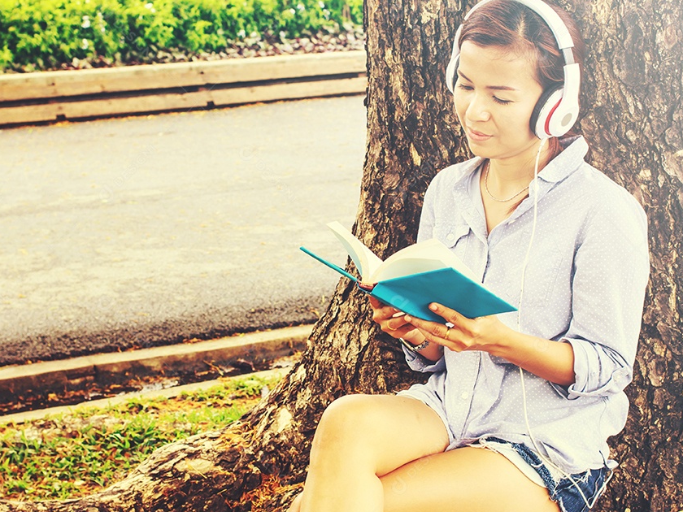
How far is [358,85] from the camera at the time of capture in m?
11.3

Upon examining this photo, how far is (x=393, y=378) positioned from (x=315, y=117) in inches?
292

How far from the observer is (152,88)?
10342 mm

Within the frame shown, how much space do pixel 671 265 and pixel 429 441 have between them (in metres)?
0.94

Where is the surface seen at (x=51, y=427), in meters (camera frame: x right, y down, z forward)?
(-1.38, 0.82, 4.34)

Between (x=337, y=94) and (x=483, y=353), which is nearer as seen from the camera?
(x=483, y=353)

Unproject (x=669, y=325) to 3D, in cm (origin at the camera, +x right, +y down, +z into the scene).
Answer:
(99, 21, 273)

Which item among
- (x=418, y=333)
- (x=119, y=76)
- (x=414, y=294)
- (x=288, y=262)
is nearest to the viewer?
(x=414, y=294)

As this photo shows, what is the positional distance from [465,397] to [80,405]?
274 cm

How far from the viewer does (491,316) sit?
2174 millimetres

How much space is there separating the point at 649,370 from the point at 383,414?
927 millimetres

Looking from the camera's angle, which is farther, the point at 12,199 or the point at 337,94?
the point at 337,94

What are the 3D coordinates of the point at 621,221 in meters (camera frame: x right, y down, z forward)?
(0.69, -0.08, 2.23)

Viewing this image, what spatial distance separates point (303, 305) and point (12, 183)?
3.88 meters

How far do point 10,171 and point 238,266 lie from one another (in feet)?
11.3

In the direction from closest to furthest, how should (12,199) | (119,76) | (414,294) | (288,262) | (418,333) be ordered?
(414,294) < (418,333) < (288,262) < (12,199) < (119,76)

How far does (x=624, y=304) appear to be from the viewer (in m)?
2.22

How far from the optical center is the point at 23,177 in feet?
27.6

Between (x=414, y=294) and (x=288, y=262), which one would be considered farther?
(x=288, y=262)

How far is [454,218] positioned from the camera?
256 cm

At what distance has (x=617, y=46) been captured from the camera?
261 centimetres

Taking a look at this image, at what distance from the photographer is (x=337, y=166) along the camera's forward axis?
8650 mm

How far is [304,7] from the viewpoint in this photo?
1209 centimetres
